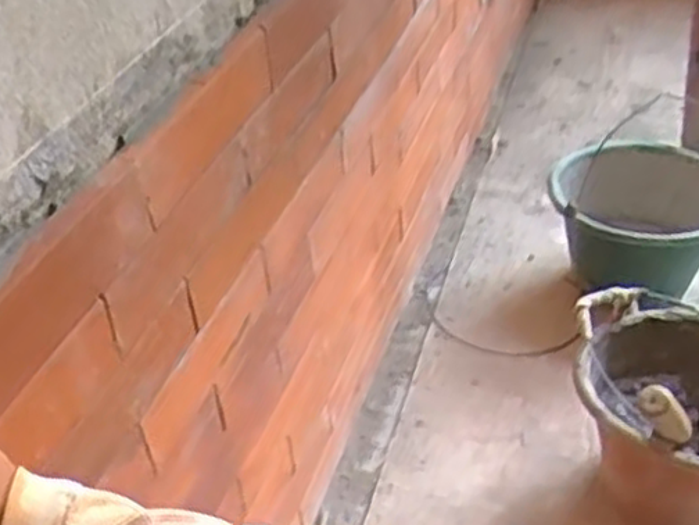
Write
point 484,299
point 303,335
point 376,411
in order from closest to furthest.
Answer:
point 303,335, point 376,411, point 484,299

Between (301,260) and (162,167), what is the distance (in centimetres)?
33.4

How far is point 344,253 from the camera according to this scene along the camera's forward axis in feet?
3.642

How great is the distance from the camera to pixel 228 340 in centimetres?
81.7

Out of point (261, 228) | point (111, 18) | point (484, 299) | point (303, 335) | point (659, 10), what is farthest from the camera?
point (659, 10)

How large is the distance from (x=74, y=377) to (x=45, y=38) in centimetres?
21.4

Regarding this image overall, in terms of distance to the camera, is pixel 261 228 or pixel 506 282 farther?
pixel 506 282

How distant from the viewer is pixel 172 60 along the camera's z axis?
2.288 feet

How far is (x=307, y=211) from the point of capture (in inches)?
38.14

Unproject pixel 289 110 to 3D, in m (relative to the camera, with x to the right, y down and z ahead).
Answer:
(-0.058, -0.145, 0.871)

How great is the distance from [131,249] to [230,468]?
0.319 m

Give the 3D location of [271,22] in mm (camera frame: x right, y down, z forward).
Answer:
(-70, -213, 812)

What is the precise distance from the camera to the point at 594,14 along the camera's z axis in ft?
6.714

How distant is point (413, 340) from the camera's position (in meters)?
1.380

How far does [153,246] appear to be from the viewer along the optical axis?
658 millimetres

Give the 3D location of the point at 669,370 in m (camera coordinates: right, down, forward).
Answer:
(0.381, 0.128, 1.098)

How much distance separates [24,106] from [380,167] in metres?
0.725

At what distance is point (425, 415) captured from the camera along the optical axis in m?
1.245

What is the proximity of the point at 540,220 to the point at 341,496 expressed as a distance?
0.684 m

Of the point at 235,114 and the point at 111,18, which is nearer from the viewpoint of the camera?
the point at 111,18

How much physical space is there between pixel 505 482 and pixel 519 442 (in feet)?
0.232

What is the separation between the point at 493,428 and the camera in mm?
1235

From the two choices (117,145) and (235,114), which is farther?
(235,114)
